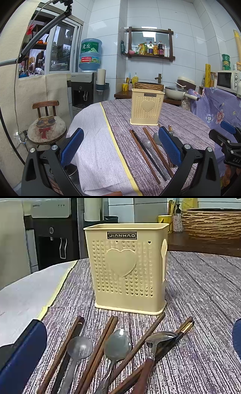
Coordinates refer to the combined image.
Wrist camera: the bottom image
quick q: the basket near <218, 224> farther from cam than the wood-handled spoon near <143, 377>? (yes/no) Yes.
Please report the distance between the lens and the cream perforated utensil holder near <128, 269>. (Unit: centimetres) Around 39 centimetres.
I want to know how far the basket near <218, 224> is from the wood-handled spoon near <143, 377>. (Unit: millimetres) Around 811 millimetres.
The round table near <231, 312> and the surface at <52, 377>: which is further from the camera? The round table near <231, 312>.
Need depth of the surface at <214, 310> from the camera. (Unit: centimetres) Around 40 centimetres.
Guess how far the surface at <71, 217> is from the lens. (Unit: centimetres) Around 97 centimetres.
